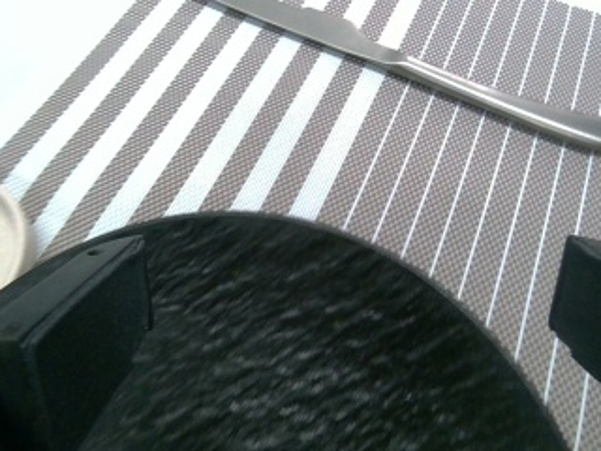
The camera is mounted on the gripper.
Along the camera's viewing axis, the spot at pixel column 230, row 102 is 0.191 m out.
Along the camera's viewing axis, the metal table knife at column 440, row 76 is 0.191 m out.
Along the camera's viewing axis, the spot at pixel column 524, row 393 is 0.119 m out.
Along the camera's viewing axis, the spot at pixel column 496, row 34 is 0.209 m out.
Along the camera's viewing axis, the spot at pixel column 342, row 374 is 0.127 m out.
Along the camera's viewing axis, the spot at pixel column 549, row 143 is 0.184 m out.
